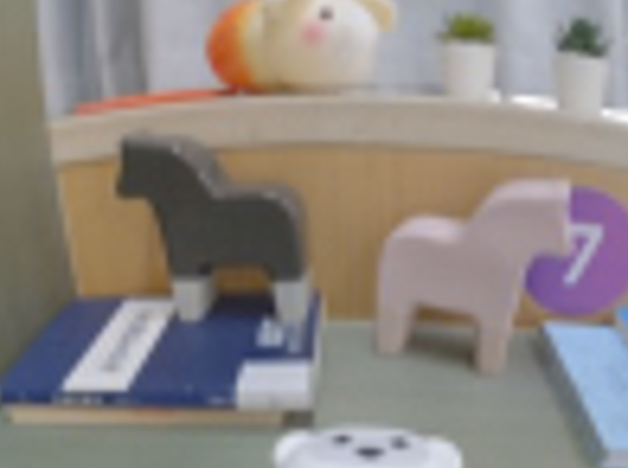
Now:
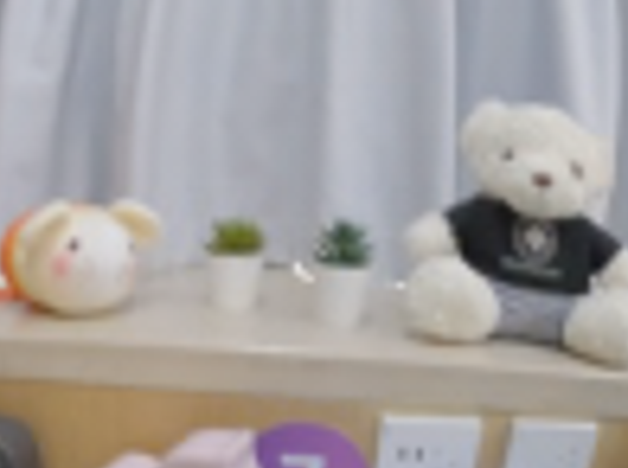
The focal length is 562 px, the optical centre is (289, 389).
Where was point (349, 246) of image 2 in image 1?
[592, 39]
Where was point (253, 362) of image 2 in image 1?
[541, 123]
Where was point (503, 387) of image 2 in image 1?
out of view
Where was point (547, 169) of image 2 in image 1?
out of view
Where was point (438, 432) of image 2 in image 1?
out of view
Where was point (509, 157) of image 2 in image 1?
out of view
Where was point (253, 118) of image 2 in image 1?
out of view
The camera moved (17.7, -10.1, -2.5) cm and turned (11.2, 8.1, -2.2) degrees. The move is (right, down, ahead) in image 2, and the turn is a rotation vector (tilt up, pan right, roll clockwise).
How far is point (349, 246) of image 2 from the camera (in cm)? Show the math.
Match in image 1: (592, 39)
Lens distortion: too large to triangulate
Depth by eye: about 51.1 cm
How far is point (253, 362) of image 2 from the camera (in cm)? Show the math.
Match in image 1: (541, 123)
Lens distortion: too large to triangulate
Depth by eye: about 45.4 cm
